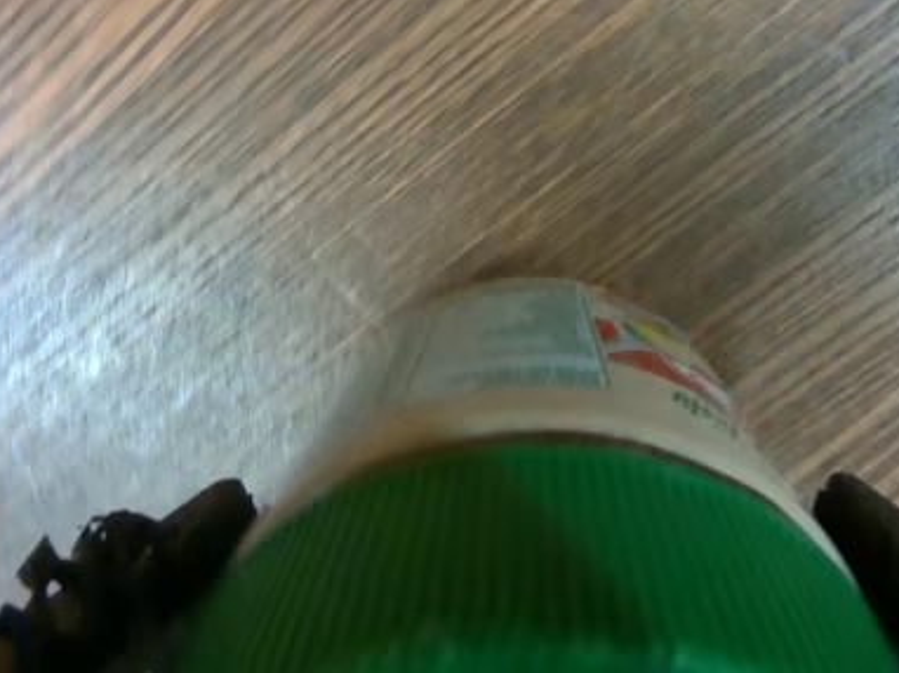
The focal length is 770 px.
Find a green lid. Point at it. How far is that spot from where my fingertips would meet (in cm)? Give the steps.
Where the fingertips would meet: pixel (533, 521), depth ~ 9.5 cm
Green lid: pixel (504, 556), depth ~ 6.1 cm
Forward = object depth - fingertip depth = 6.1 - 9.5 = -3.4 cm
Right of the fingertips ~ -0.2 cm
Down from the fingertips ~ -0.9 cm
Straight-line distance = sqrt(forward**2 + right**2 + down**2) = sqrt((-3.4)**2 + (-0.2)**2 + (-0.9)**2) = 3.5 cm
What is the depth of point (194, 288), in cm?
12.4
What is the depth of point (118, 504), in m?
0.132
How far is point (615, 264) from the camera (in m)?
0.124
